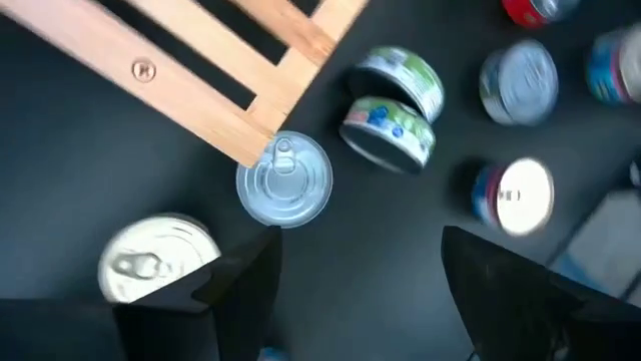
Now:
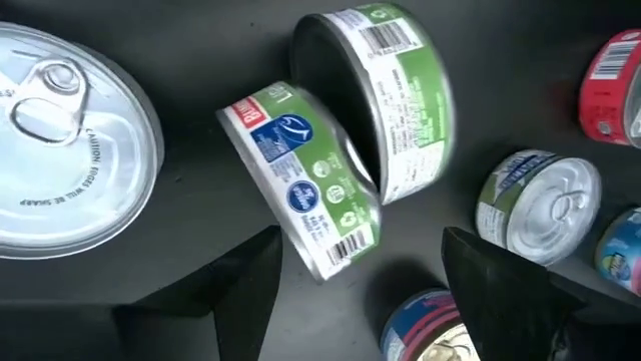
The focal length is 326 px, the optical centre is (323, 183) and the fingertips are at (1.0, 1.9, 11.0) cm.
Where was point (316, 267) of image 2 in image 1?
[416, 157]
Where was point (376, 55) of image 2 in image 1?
[393, 68]
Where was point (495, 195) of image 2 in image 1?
[488, 91]
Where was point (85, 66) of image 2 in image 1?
[289, 137]
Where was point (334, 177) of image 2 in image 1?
[404, 120]
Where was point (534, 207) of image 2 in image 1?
[515, 86]
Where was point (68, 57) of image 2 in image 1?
[283, 137]
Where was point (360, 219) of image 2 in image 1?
[422, 130]
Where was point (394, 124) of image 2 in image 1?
[414, 88]
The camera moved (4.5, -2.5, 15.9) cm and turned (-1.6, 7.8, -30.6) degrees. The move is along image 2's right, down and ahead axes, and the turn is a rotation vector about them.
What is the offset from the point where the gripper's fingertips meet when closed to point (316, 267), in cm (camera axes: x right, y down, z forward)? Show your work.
In image 1: (416, 157)
Lens distortion: small
Without the rotation = (416, 157) rotated by (1.6, -7.8, 30.6) degrees = (374, 187)
Parallax in y = 187 - 267 = -80 px
Pixels from centre = 187 - 183 = 4 px
Depth = (focal length * move down - pixels from centre * move ahead) / parallax = (326 * (-2.5) - 4 * 15.9) / (-80) = (-815 - 63.6) / (-80) = -878.6 / (-80) = 11.0 cm
Right of the camera = (x - centre x) * depth / focal length = (316 - 323) * 11.0 / 326 = -0.2 cm
Down from the camera = (y - centre y) * depth / focal length = (267 - 183) * 11.0 / 326 = 2.8 cm
From the fingertips = (right, down, depth) - fingertips = (-0.2, 2.8, 11.0) - (1.0, 1.9, 11.0) = (-1.2, 0.9, 0.0) cm
Between the fingers? yes
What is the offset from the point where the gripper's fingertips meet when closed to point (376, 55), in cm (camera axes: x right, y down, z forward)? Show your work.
In image 1: (393, 68)
Lens distortion: small
Without the rotation = (393, 68) rotated by (1.6, -7.8, 30.6) degrees = (400, 101)
Parallax in y = 101 - 55 = 46 px
Pixels from centre = 101 - 183 = -82 px
Depth = (focal length * move down - pixels from centre * move ahead) / parallax = (326 * (-2.5) - (-82) * 15.9) / 46 = (-815 - (-1303.8)) / 46 = 488.8 / 46 = 10.6 cm
Right of the camera = (x - centre x) * depth / focal length = (376 - 323) * 10.6 / 326 = 1.7 cm
Down from the camera = (y - centre y) * depth / focal length = (55 - 183) * 10.6 / 326 = -4.2 cm
From the fingertips = (right, down, depth) - fingertips = (1.7, -4.2, 10.6) - (1.0, 1.9, 11.0) = (0.7, -6.1, -0.4) cm
Between the fingers? no
